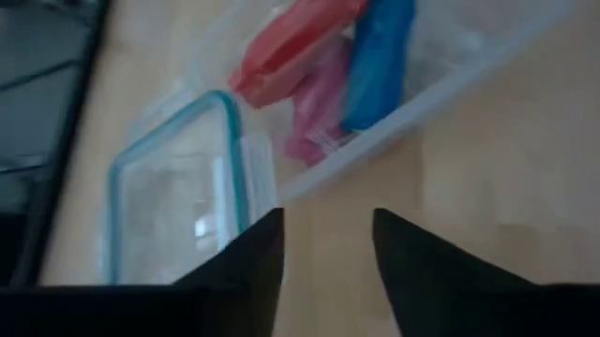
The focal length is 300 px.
Input: With 30 cm more along my pointing direction, would I still be short of the bandage at pixel column 381, row 61?
Output: No.
Input: How far to the side of the end effector does the bandage at pixel column 381, row 61 lie?
Output: Right: 4.7 cm.
